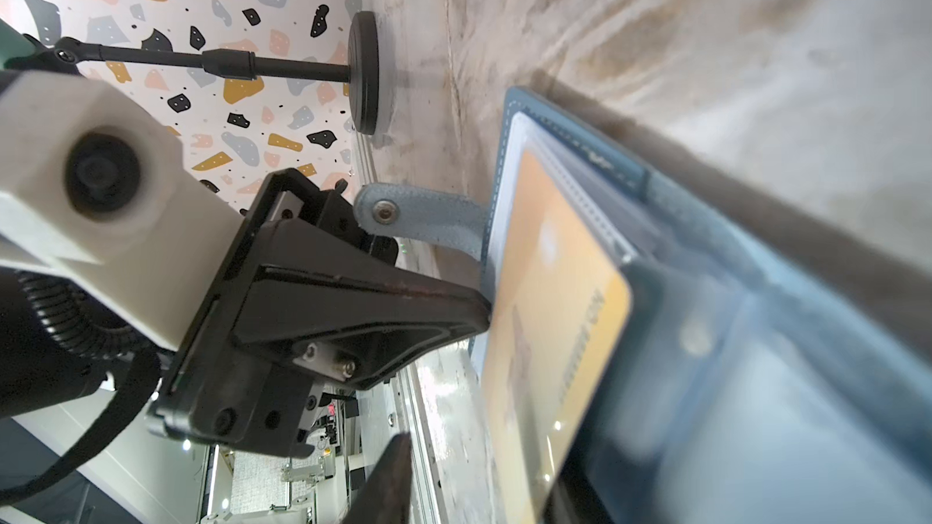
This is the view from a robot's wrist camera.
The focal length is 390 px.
| the yellow-tan credit card depth (cm) | 9 |
| Hand cam up/down from the gripper's centerline for the yellow-tan credit card | up |
